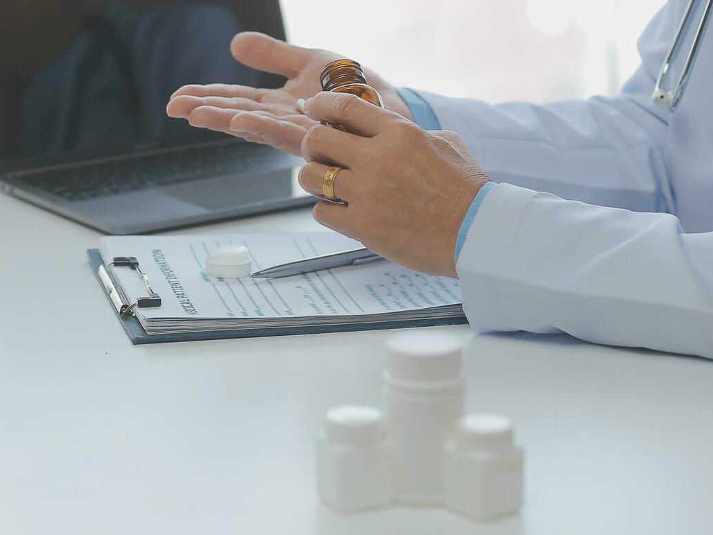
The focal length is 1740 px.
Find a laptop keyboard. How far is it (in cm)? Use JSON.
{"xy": [155, 168], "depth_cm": 169.0}
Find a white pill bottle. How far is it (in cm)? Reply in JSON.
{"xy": [422, 409], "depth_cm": 97.9}
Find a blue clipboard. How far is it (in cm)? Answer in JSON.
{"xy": [243, 334], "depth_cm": 123.4}
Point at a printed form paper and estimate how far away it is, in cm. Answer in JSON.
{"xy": [275, 293], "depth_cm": 129.7}
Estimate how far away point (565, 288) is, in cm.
119.4
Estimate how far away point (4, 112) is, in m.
1.702
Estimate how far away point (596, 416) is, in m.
1.105
